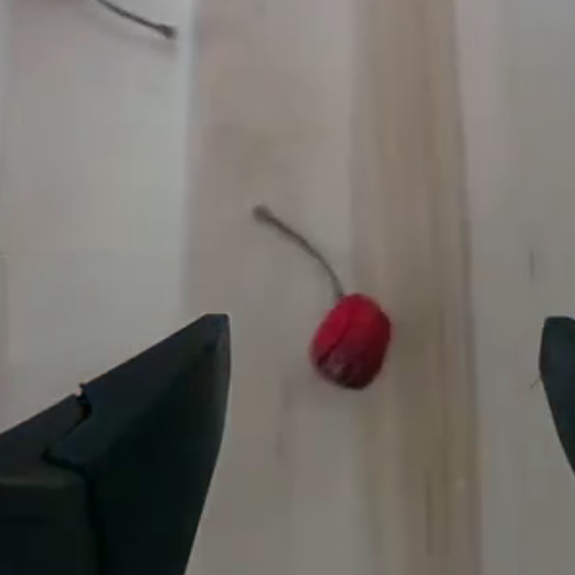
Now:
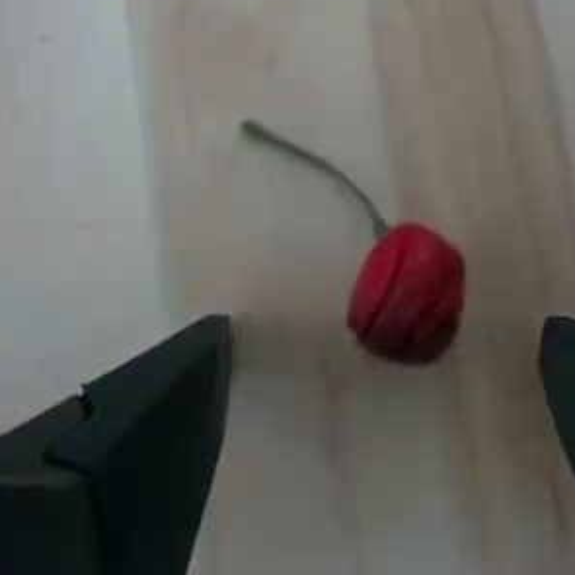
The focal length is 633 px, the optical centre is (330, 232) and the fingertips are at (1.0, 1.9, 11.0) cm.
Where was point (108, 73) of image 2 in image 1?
[167, 156]
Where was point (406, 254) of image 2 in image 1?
[355, 316]
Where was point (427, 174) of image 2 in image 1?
[375, 262]
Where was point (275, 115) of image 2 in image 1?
[278, 204]
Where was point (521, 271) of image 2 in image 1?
[428, 338]
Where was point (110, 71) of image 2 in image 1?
[169, 155]
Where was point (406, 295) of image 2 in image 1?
[350, 343]
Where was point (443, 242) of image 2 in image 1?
[380, 311]
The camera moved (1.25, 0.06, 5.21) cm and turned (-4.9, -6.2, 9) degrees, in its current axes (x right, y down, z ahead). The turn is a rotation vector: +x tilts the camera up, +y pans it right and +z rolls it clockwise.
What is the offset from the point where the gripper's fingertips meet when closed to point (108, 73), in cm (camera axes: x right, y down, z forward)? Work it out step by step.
In image 1: (167, 156)
Lens distortion: small
Corrected for the turn = (167, 156) rotated by (4.9, 6.2, -9) degrees = (223, 124)
Parallax in x = 223 - 108 = 115 px
Pixels from centre = 223 - 330 = -107 px
Depth = (focal length × move right - pixels from centre × move ahead) / parallax = (633 × 1.25 - (-107) × 5.21) / 115 = (791.25 - (-557.47)) / 115 = 1348.72 / 115 = 11.7 cm
Right of the camera = (x - centre x) × depth / focal length = (108 - 330) × 11.7 / 633 = -4.1 cm
Down from the camera = (y - centre y) × depth / focal length = (73 - 232) × 11.7 / 633 = -2.9 cm
From the fingertips = (right, down, depth) - fingertips = (-4.1, -2.9, 11.7) - (1.0, 1.9, 11.0) = (-5.1, -4.8, 0.7) cm
Would closing now pinch that exact spot? no
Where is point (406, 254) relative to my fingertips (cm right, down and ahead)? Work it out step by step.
In image 1: (355, 316)
Lens distortion: small
Corrected for the turn = (355, 316) rotated by (4.9, 6.2, -9) degrees = (432, 252)
Parallax in x = 432 - 406 = 26 px
Pixels from centre = 432 - 330 = 102 px
Depth = (focal length × move right - pixels from centre × move ahead) / parallax = (633 × 1.25 - 102 × 5.21) / 26 = (791.25 - 531.42) / 26 = 259.83 / 26 = 10.0 cm
Right of the camera = (x - centre x) × depth / focal length = (406 - 330) × 10.0 / 633 = 1.2 cm
Down from the camera = (y - centre y) × depth / focal length = (254 - 232) × 10.0 / 633 = 0.3 cm
From the fingertips = (right, down, depth) - fingertips = (1.2, 0.3, 10.0) - (1.0, 1.9, 11.0) = (0.2, -1.6, -1.0) cm
Would closing now pinch that exact spot? maybe
